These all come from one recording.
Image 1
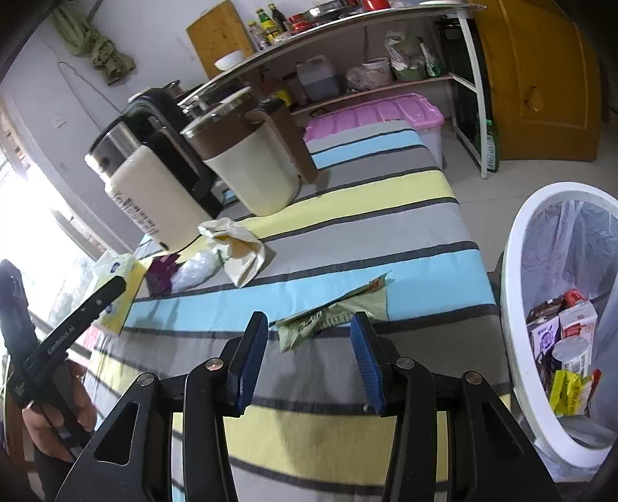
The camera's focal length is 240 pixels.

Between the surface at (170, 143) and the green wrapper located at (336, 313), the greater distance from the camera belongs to the surface at (170, 143).
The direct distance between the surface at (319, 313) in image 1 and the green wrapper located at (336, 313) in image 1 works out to 1.2 cm.
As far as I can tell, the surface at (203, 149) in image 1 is 20.3 cm from the camera.
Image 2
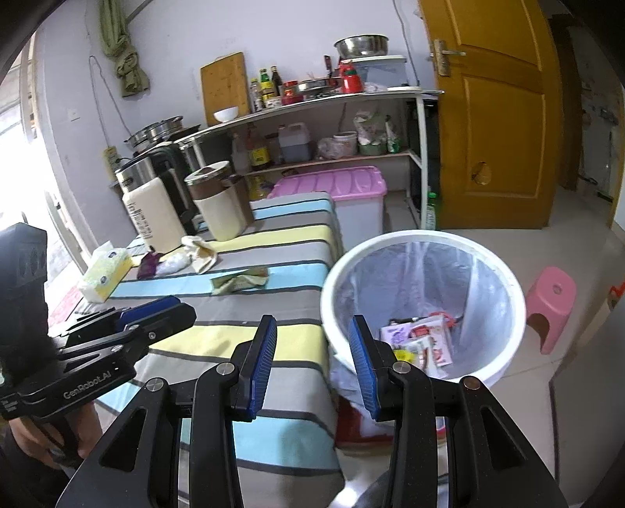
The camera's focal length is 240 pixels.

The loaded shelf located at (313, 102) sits 79.0 cm from the camera.
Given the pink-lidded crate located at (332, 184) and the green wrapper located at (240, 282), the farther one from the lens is the pink-lidded crate.
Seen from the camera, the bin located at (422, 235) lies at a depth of 32.7 cm.
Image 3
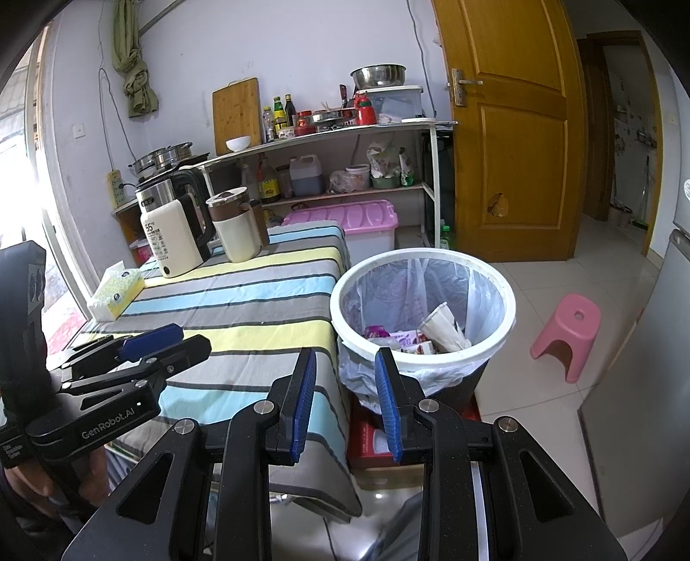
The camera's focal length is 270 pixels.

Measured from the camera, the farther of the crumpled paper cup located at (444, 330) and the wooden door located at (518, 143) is the wooden door.
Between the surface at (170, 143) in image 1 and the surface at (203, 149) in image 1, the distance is 11.3 cm.
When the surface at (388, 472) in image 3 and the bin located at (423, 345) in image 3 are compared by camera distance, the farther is the surface at (388, 472) in image 3.
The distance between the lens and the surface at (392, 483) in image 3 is 48.6 cm.
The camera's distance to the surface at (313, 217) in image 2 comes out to 44.0 cm.
